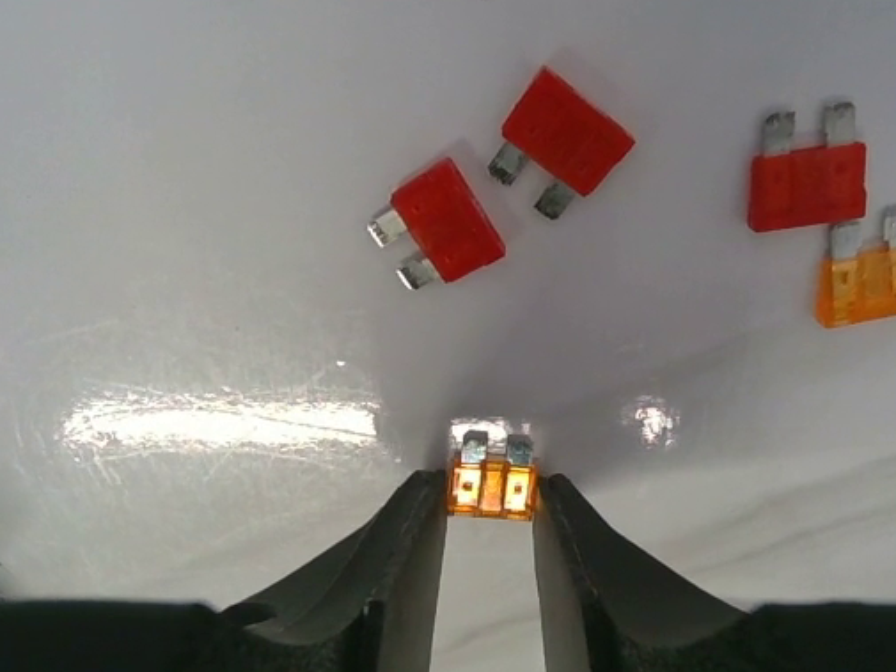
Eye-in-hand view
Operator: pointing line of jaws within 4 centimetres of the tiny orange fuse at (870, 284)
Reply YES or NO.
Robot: NO
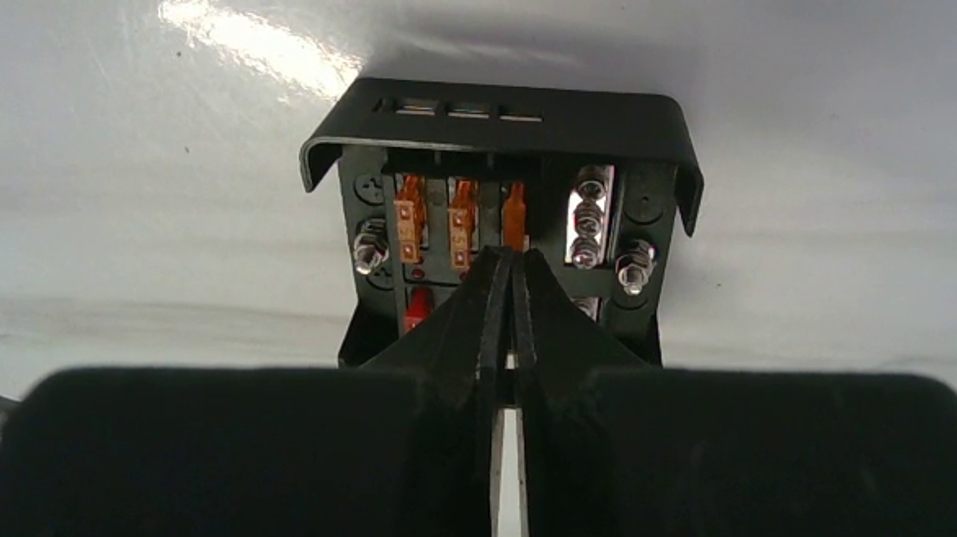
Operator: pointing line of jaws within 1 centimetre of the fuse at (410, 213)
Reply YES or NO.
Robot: NO
